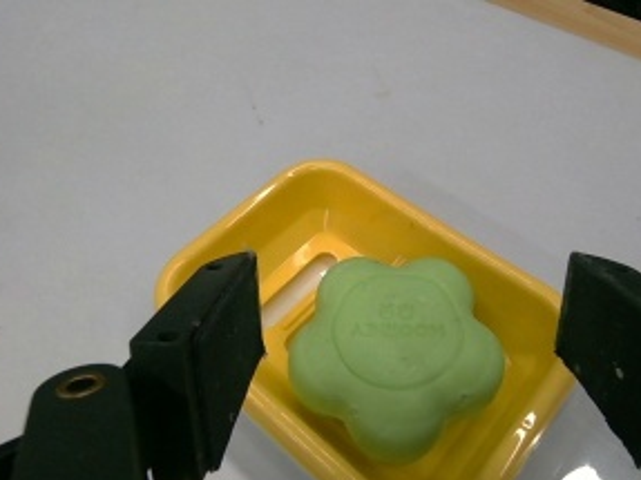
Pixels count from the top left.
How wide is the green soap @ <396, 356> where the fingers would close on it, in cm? 6.0 centimetres
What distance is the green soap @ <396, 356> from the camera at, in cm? 13.6 centimetres
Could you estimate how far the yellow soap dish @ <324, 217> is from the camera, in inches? 8.0 inches
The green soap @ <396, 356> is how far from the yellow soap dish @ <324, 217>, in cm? 8.6 centimetres
